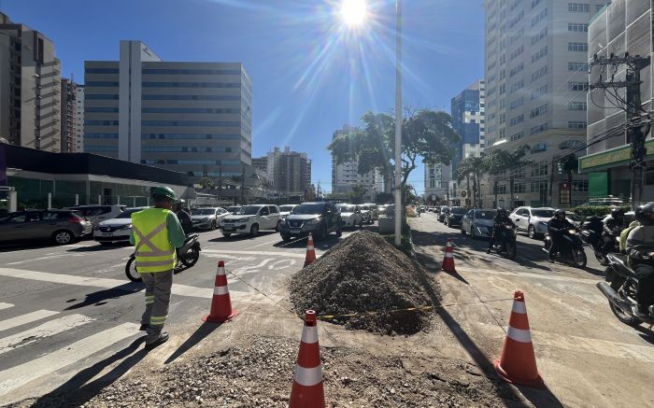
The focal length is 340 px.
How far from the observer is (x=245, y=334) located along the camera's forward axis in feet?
13.8

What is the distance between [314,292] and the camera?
5566 mm

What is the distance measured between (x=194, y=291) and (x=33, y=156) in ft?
92.6

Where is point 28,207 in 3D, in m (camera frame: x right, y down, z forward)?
(-19.34, 0.24, 21.92)

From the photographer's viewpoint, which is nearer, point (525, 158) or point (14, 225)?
point (14, 225)

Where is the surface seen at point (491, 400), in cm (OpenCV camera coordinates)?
(142, 169, 291)

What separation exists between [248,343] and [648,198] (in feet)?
108

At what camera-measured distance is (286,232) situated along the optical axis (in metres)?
14.7

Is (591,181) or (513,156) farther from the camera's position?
(513,156)

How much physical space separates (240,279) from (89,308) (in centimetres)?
285

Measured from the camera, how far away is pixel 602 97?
31891 mm

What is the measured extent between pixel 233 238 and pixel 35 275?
929 cm

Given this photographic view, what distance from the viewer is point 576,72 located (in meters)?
52.3

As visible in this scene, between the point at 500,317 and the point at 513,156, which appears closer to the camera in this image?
the point at 500,317

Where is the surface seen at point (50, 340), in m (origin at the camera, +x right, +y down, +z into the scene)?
(-3.42, 1.69, 4.20)

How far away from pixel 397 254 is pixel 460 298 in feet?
5.46

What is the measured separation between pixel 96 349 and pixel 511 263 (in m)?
10.2

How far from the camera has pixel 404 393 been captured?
2.96 m

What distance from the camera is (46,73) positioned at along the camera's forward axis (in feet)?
259

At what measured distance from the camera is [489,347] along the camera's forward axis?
13.2 feet

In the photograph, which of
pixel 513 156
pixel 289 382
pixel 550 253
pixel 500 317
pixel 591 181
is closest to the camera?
pixel 289 382

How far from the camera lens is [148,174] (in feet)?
119

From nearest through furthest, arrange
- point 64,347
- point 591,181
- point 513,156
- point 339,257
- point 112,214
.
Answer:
point 64,347 < point 339,257 < point 112,214 < point 591,181 < point 513,156
